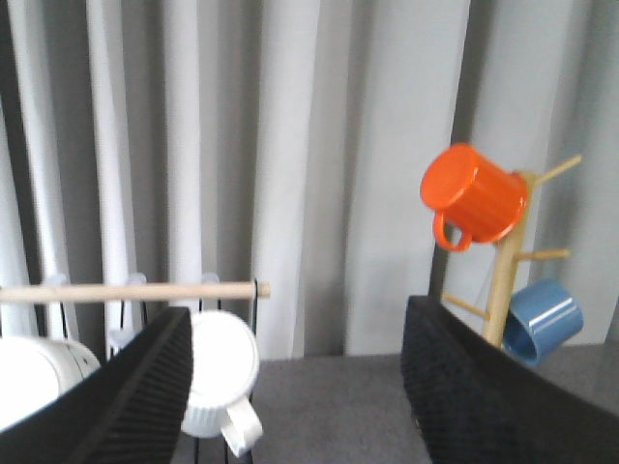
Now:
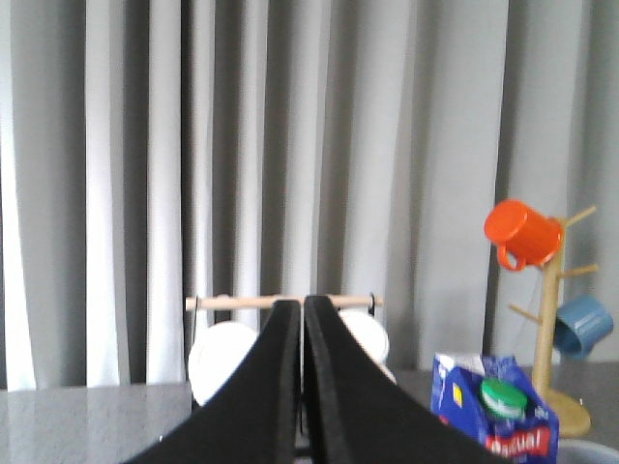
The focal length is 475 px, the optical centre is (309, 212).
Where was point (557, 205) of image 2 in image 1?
[535, 152]
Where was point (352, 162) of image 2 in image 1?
[257, 87]
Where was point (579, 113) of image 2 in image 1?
[579, 24]
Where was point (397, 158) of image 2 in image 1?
[319, 82]
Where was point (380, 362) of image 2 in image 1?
[237, 387]
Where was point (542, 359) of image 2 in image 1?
hidden
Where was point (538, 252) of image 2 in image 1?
[490, 225]
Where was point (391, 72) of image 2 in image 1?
out of view
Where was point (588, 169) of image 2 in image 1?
[583, 103]
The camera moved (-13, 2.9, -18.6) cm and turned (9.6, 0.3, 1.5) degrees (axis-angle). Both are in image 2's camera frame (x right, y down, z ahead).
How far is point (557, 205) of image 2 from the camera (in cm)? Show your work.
In image 1: (535, 152)
Lens distortion: small
With the camera's turn undone = (535, 152) rotated by (-9.6, -0.3, -1.5) degrees = (530, 226)
Shift in x = 530 - 557 = -27 px
Pixels from centre = 530 - 309 = 221 px
Depth = (focal length * move right - pixels from centre * move ahead) / shift = (475 * (-13) - 221 * (-18.6)) / (-27) = (-6175 - (-4110.6)) / (-27) = -2064.4 / (-27) = 76.5 cm
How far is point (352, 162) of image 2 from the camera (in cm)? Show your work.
In image 1: (257, 87)
Lens distortion: small
With the camera's turn undone = (257, 87) rotated by (-9.6, -0.3, -1.5) degrees = (254, 171)
Shift in x = 254 - 352 = -98 px
Pixels from centre = 254 - 309 = -55 px
Depth = (focal length * move right - pixels from centre * move ahead) / shift = (475 * (-13) - (-55) * (-18.6)) / (-98) = (-6175 - 1023) / (-98) = -7198 / (-98) = 73.4 cm
